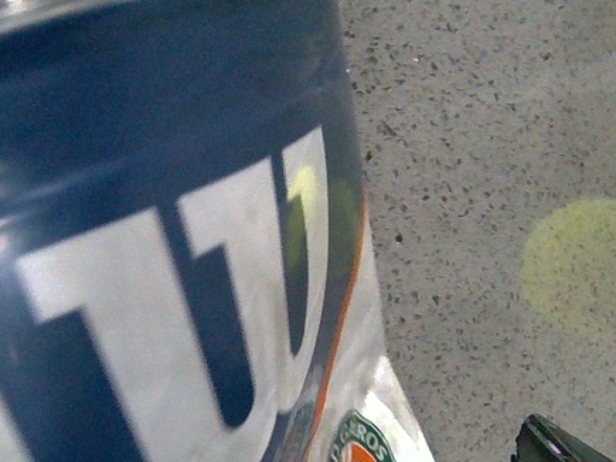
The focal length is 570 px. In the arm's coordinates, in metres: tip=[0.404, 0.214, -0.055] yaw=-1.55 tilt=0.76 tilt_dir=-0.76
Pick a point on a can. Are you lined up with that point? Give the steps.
Can: at (75, 272)
Where the gripper would land if lowered straight down: (173, 396)
Error right in the image ≈ -0.035 m
Error up in the image ≈ 0.027 m
Image right, in the arm's axes = (cos(yaw), sin(yaw)) = (cos(-1.55), sin(-1.55)) = (0.021, -1.000)
Image up, in the arm's axes = (-sin(yaw), cos(yaw)) = (1.000, 0.021)
Move = error right × image right + error up × image up = -0.035 × (0.021, -1.000) + 0.027 × (1.000, 0.021) = (0.026, 0.036) m
Goal = tip + move = (0.404, 0.214) + (0.026, 0.036) = (0.430, 0.250) m
Length of the move = √(0.026² + 0.036²) = 0.044 m
Lined up (within 0.02 m)? 0.044 ≥ 0.02, so no
